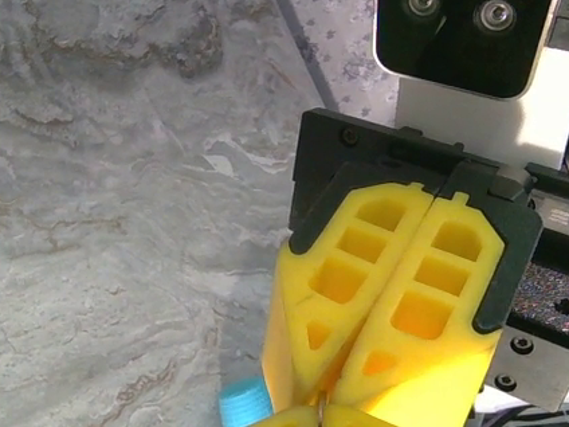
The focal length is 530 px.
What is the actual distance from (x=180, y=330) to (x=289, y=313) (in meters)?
0.306

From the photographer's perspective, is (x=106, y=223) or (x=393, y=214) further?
(x=106, y=223)

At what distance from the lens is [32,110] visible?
0.361 m

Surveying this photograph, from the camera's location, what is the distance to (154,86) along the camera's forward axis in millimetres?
457

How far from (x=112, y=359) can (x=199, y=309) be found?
86mm

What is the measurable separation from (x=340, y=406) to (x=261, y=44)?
0.568 m

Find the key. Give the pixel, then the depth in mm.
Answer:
(320, 408), 87 mm

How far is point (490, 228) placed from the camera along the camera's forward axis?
0.120 metres

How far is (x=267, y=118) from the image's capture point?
573 mm

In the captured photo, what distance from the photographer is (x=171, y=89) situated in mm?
471

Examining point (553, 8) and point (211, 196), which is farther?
point (211, 196)

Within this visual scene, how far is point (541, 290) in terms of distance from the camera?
14.5 cm

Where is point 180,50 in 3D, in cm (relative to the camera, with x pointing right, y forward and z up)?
(-9.5, 49.8, 15.0)

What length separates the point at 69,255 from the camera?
34.7 cm

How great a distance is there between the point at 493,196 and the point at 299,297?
0.056 meters

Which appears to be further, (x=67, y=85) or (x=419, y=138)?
(x=67, y=85)

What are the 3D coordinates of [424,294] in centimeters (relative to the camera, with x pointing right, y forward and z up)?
(2.9, 10.7, -1.7)

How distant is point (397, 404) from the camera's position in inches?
3.76
